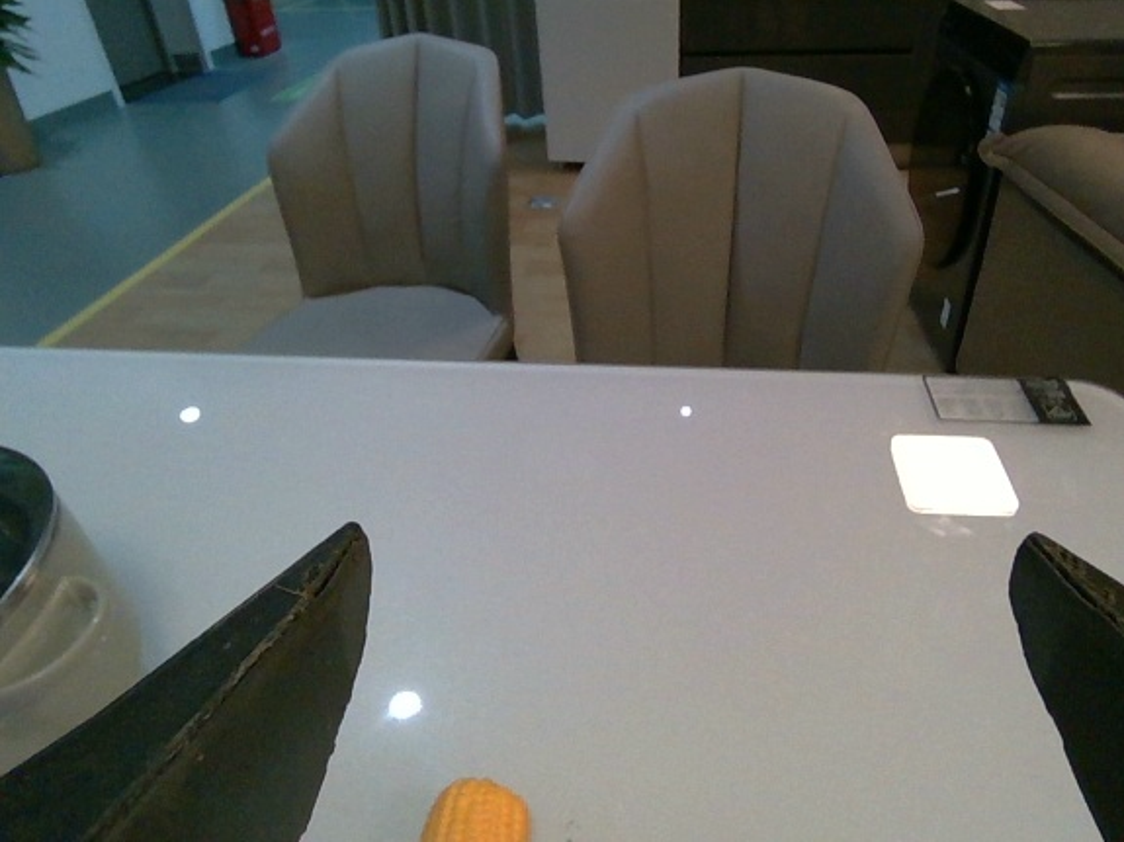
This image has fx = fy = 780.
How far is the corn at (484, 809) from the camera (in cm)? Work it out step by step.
True size ≈ 4.6 cm
Opposite edges: (431, 809), (526, 809)
Apparent size = 526 - 431 = 95 px
Depth = focal length × true size / apparent size = 780 × 4.6 / 95 = 37.8 cm
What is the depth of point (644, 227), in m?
1.000
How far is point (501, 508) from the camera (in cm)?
63.6
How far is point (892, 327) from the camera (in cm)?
89.6
